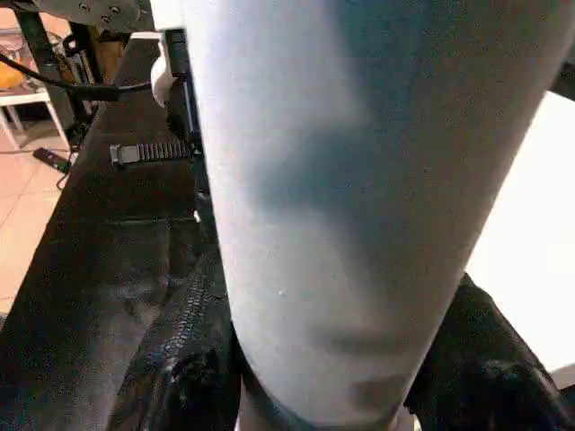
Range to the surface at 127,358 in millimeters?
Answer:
Roughly 216 millimeters from the viewpoint.
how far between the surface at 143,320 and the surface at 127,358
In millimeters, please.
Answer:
I get 28 millimeters.
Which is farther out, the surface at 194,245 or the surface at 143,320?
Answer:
I'd go with the surface at 194,245.
